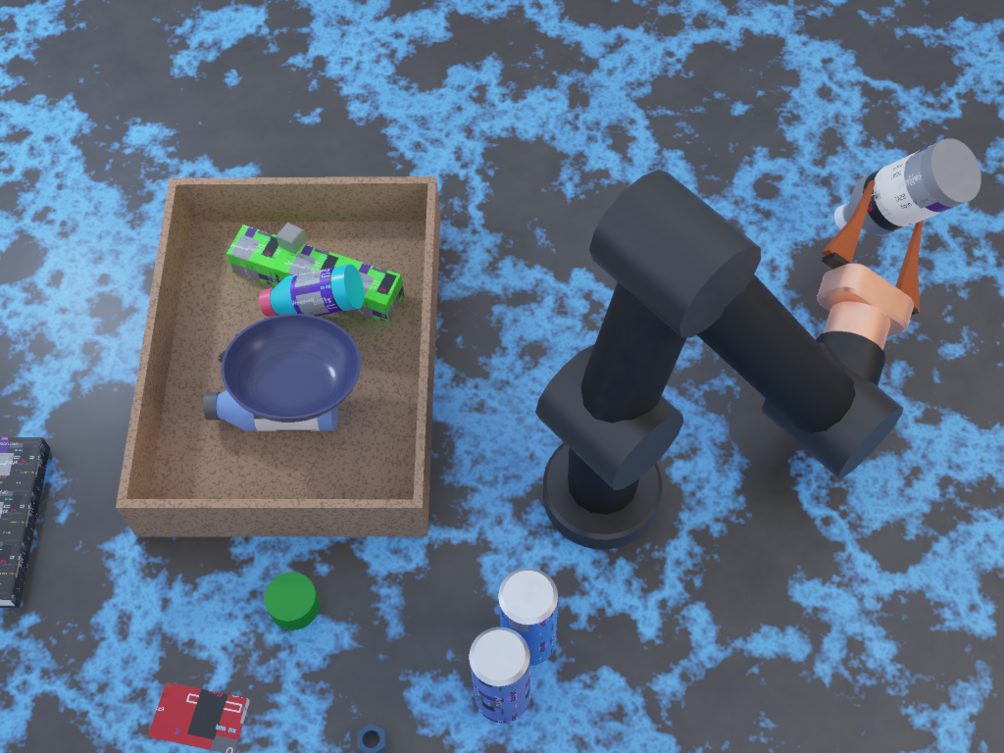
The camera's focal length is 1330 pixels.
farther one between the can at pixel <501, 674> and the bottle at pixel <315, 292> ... The bottle
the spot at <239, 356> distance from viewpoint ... 1.4 meters
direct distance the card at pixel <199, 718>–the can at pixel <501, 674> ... 0.3 meters
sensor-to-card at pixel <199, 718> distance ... 1.3 meters
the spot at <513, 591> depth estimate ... 1.2 meters
